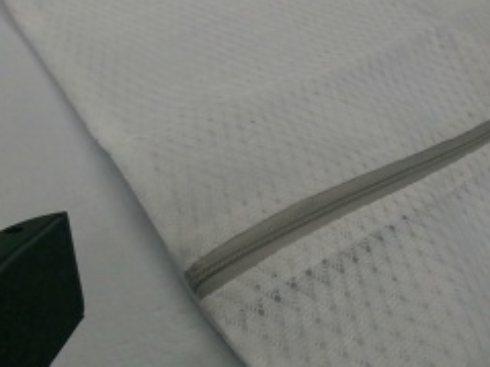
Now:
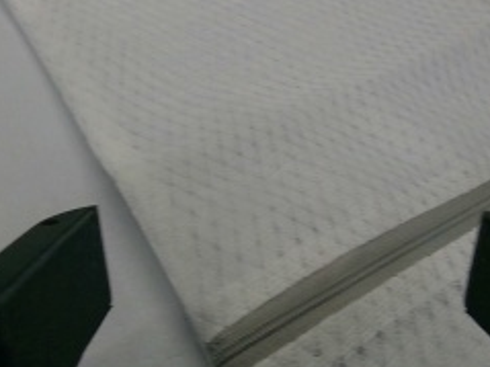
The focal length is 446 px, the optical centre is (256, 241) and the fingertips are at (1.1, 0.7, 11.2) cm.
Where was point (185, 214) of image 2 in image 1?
[167, 176]
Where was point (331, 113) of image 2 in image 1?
[290, 102]
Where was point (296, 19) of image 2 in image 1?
[263, 31]
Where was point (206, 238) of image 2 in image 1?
[184, 194]
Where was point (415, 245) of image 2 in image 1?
[356, 196]
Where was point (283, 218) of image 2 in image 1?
[247, 177]
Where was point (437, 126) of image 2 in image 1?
[380, 110]
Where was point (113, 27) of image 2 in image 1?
[108, 40]
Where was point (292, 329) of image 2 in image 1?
[253, 256]
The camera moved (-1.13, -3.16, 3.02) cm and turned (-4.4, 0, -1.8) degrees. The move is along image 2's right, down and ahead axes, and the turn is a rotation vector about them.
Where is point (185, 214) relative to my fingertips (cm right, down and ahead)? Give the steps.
Match in image 1: (167, 176)
Lens distortion: small
Without the rotation = (167, 176) rotated by (4.4, 0, 1.8) degrees = (168, 138)
Shift in y = 138 - 214 = -76 px
Pixels from centre = 138 - 241 = -103 px
Depth = (focal length * move down - pixels from centre * move ahead) / shift = (446 * (-3.16) - (-103) * 3.02) / (-76) = (-1409.36 - (-311.06)) / (-76) = -1098.3 / (-76) = 14.5 cm
Right of the camera = (x - centre x) * depth / focal length = (185 - 256) * 14.5 / 446 = -2.3 cm
Down from the camera = (y - centre y) * depth / focal length = (214 - 241) * 14.5 / 446 = -0.9 cm
From the fingertips = (right, down, depth) - fingertips = (-2.3, -0.9, 14.5) - (1.1, 0.7, 11.2) = (-3.4, -1.6, 3.3) cm
Would the fingertips close on that exact spot? no
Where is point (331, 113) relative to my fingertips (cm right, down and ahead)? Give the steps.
Match in image 1: (290, 102)
Lens distortion: small
Without the rotation = (290, 102) rotated by (4.4, 0, 1.8) degrees = (296, 65)
Shift in y = 65 - 113 = -48 px
Pixels from centre = 65 - 241 = -176 px
Depth = (focal length * move down - pixels from centre * move ahead) / shift = (446 * (-3.16) - (-176) * 3.02) / (-48) = (-1409.36 - (-531.52)) / (-48) = -877.84 / (-48) = 18.3 cm
Right of the camera = (x - centre x) * depth / focal length = (331 - 256) * 18.3 / 446 = 3.1 cm
Down from the camera = (y - centre y) * depth / focal length = (113 - 241) * 18.3 / 446 = -5.3 cm
From the fingertips = (right, down, depth) - fingertips = (3.1, -5.3, 18.3) - (1.1, 0.7, 11.2) = (2.0, -6.0, 7.1) cm
Would the fingertips close on that exact spot? no
